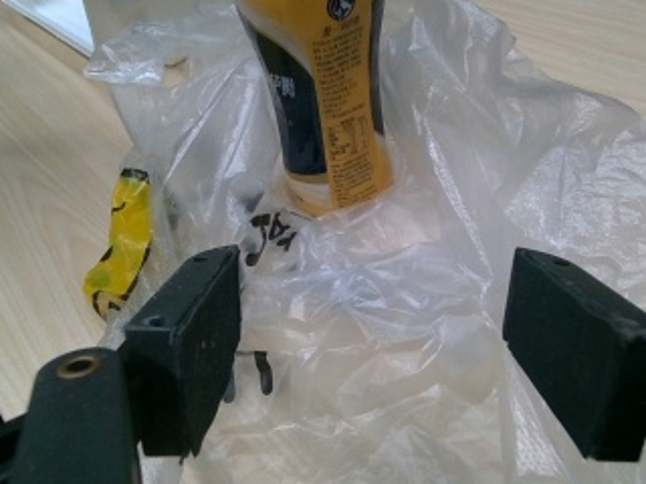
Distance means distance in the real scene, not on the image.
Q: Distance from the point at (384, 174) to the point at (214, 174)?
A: The 3D distance between the point at (214, 174) and the point at (384, 174) comes to 3.4 inches.
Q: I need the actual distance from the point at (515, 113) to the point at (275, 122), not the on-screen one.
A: distance from the point at (515, 113) to the point at (275, 122) is roughly 4.4 inches
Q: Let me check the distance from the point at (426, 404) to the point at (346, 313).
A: A straight line from the point at (426, 404) to the point at (346, 313) would be 1.8 inches long.
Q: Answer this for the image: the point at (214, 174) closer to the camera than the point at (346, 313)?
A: no
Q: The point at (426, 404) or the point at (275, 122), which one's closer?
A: Looking at the point at (275, 122) and the point at (426, 404), the camera sits closer to the point at (426, 404).
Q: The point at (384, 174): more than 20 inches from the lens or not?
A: no
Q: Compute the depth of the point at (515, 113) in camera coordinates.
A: The distance from the camera to the point at (515, 113) is 7.5 inches.
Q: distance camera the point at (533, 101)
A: The image puts the point at (533, 101) at a depth of 7.3 inches.
